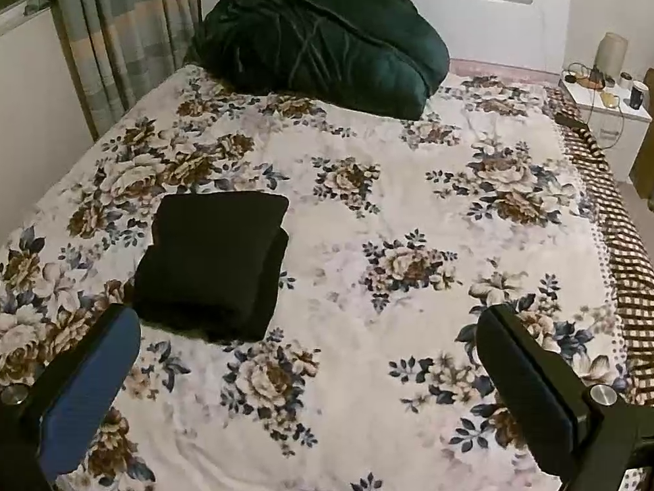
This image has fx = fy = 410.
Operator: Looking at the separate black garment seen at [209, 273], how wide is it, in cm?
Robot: 28.3 centimeters wide.
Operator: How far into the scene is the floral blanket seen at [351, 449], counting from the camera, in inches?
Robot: I'd estimate 23.6 inches.
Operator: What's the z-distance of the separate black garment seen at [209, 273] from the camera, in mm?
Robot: 777 millimeters from the camera.
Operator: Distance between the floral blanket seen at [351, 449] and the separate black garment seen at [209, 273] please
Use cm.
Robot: The distance is about 42.3 centimeters.
